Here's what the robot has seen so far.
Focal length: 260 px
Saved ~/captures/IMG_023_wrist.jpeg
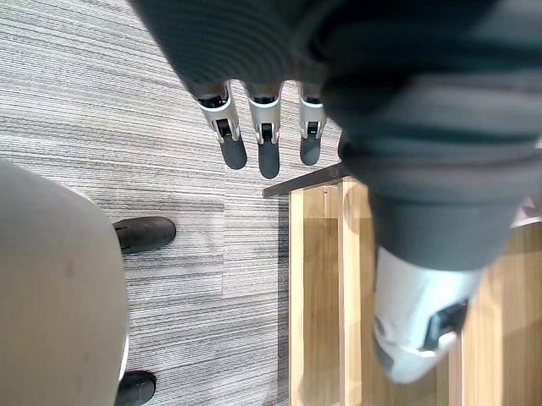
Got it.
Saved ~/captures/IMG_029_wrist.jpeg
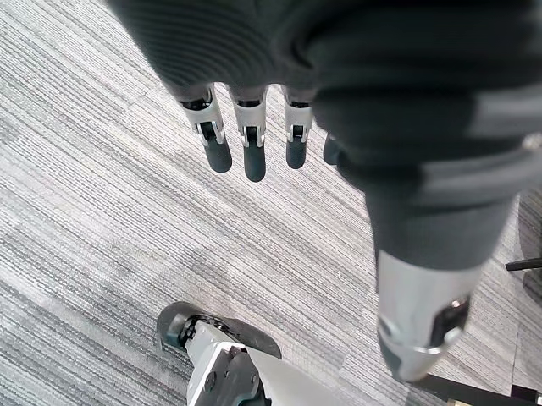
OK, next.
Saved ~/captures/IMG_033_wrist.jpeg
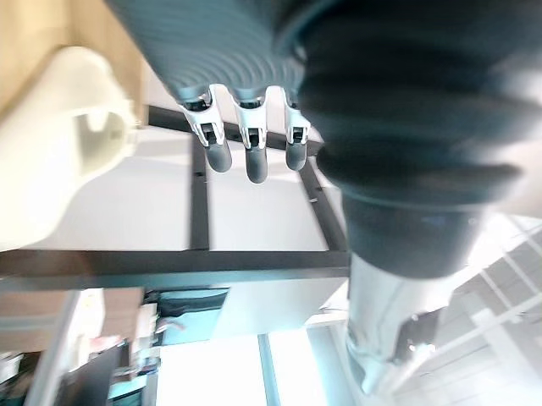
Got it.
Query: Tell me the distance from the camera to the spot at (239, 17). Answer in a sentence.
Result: The spot at (239, 17) has a depth from the camera of 45 millimeters.
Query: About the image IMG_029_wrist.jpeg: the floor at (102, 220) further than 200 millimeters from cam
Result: yes
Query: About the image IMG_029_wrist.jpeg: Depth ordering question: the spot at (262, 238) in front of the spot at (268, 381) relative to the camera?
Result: no
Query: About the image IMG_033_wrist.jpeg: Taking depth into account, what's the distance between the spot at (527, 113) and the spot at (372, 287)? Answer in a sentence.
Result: The Euclidean distance from the spot at (527, 113) to the spot at (372, 287) measures 46 millimeters.
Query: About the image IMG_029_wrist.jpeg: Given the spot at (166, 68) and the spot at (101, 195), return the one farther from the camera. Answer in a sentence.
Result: Measured from the camera, the farther of the spot at (166, 68) and the spot at (101, 195) is the spot at (101, 195).
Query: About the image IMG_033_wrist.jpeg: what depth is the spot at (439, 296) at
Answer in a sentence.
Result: The spot at (439, 296) has a depth from the camera of 61 millimeters.
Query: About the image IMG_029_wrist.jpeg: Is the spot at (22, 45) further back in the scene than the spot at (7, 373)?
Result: yes
